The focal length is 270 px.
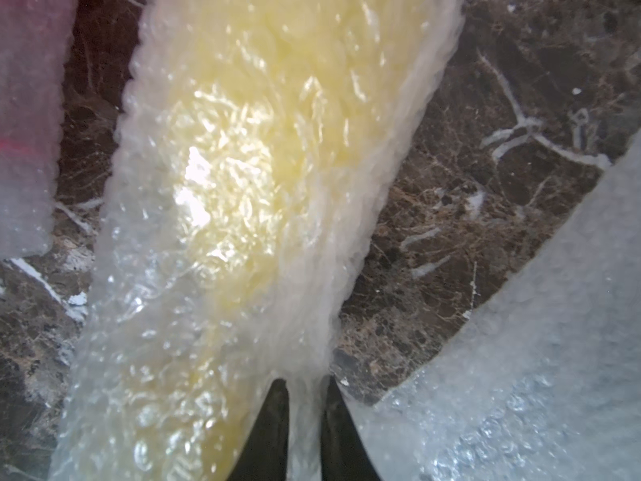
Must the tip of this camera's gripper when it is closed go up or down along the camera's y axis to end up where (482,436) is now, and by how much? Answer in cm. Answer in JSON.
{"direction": "down", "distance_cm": 4.7}

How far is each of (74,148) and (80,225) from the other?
0.043m

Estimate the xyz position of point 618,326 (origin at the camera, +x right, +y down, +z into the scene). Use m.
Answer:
(0.150, 0.040, 0.147)

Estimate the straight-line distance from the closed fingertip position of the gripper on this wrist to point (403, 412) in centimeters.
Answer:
9.1

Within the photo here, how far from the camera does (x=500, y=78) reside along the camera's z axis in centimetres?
15.4

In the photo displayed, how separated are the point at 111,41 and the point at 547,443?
32.0 cm

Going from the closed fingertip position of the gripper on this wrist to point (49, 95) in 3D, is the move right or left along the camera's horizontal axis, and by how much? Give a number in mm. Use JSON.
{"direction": "left", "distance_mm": 125}

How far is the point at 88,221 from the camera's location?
152mm

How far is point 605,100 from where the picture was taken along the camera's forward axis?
0.511 ft

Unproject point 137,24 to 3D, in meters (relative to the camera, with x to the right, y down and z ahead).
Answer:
(-0.106, -0.117, 0.148)

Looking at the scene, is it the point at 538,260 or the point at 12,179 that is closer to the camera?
the point at 12,179

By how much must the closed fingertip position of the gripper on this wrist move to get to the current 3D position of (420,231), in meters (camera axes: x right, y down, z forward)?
(0.062, -0.055, 0.061)

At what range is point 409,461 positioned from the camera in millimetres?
155

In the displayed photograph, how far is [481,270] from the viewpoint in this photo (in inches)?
6.21

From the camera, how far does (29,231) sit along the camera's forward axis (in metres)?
0.123

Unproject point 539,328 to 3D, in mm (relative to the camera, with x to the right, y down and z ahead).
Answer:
(115, 43, 151)

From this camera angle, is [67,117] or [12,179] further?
[67,117]

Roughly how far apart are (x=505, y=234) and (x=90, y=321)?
24.7 cm

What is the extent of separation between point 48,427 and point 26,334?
0.183 ft

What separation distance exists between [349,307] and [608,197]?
15.0 centimetres

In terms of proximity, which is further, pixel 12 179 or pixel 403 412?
pixel 403 412

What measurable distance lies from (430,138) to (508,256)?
0.075 m

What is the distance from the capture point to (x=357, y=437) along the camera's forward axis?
0.230ft

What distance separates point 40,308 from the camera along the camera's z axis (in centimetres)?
15.4

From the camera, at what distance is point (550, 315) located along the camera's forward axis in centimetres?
15.1
